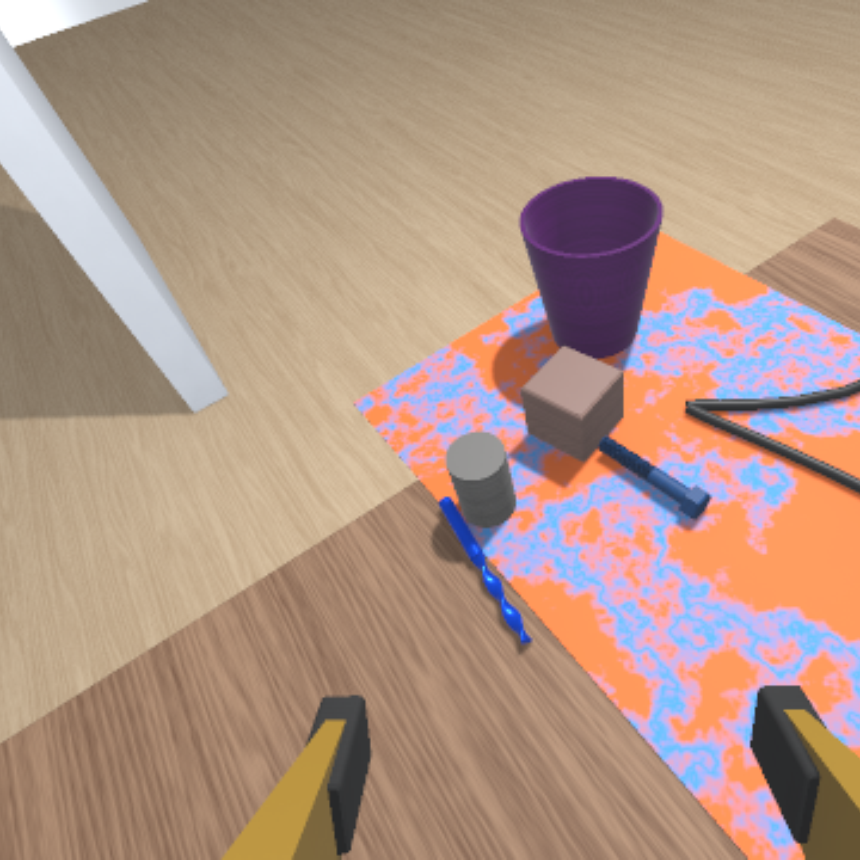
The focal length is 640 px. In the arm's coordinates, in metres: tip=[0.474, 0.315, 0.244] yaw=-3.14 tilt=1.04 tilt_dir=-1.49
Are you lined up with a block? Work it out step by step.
Block: pixel (574, 402)
Where the gripper would land, going straight down: (591, 848)
Offset right in the image ~ 0.013 m (measured parallel to the ground, though from here the point appears left of the landing spot)
Offset up in the image ~ 0.198 m
Image right, in the arm's axes = (cos(yaw), sin(yaw)) = (cos(-3.14), sin(-3.14)) = (-1.000, -0.002)
Image up, in the arm's axes = (-sin(yaw), cos(yaw)) = (0.002, -1.000)
Move = offset right * image right + offset up * image up = 0.013 * (-1.000, -0.002) + 0.198 * (0.002, -1.000) = (-0.013, -0.198) m
New position = tip + move = (0.474, 0.315) + (-0.013, -0.198) = (0.461, 0.117) m
Length of the move = sqrt((-0.013)**2 + (-0.198)**2) = 0.198 m
Lined up (within 0.02 m)? 0.198 >= 0.02, so no
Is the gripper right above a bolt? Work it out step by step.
Bolt: pixel (658, 478)
Where the gripper would land, going straight down: (591, 848)
Offset right in the image ~ 0.053 m
Offset up in the image ~ 0.164 m
Image right, in the arm's axes = (cos(yaw), sin(yaw)) = (cos(-3.14), sin(-3.14)) = (-1.000, -0.002)
Image up, in the arm's axes = (-sin(yaw), cos(yaw)) = (0.002, -1.000)
Move = offset right * image right + offset up * image up = 0.053 * (-1.000, -0.002) + 0.164 * (0.002, -1.000) = (-0.053, -0.164) m
New position = tip + move = (0.474, 0.315) + (-0.053, -0.164) = (0.421, 0.151) m
Length of the move = sqrt((-0.053)**2 + (-0.164)**2) = 0.172 m
Lined up (within 0.02 m)? 0.172 >= 0.02, so no
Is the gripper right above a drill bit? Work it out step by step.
Drill bit: pixel (481, 564)
Where the gripper would land, going straight down: (591, 848)
Offset right in the image ~ -0.044 m
Offset up in the image ~ 0.124 m
Image right, in the arm's axes = (cos(yaw), sin(yaw)) = (cos(-3.14), sin(-3.14)) = (-1.000, -0.002)
Image up, in the arm's axes = (-sin(yaw), cos(yaw)) = (0.002, -1.000)
Move = offset right * image right + offset up * image up = -0.044 * (-1.000, -0.002) + 0.124 * (0.002, -1.000) = (0.044, -0.124) m
New position = tip + move = (0.474, 0.315) + (0.044, -0.124) = (0.518, 0.191) m
Length of the move = sqrt(0.044**2 + (-0.124)**2) = 0.132 m
Lined up (within 0.02 m)? 0.132 >= 0.02, so no
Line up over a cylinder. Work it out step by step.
Cylinder: pixel (481, 478)
Where the gripper would land, going straight down: (591, 848)
Offset right in the image ~ -0.037 m
Offset up in the image ~ 0.151 m
Image right, in the arm's axes = (cos(yaw), sin(yaw)) = (cos(-3.14), sin(-3.14)) = (-1.000, -0.002)
Image up, in the arm's axes = (-sin(yaw), cos(yaw)) = (0.002, -1.000)
Move = offset right * image right + offset up * image up = -0.037 * (-1.000, -0.002) + 0.151 * (0.002, -1.000) = (0.037, -0.151) m
New position = tip + move = (0.474, 0.315) + (0.037, -0.151) = (0.511, 0.164) m
Length of the move = sqrt(0.037**2 + (-0.151)**2) = 0.155 m
Lined up to begin with (within 0.02 m)? 0.155 >= 0.02, so no
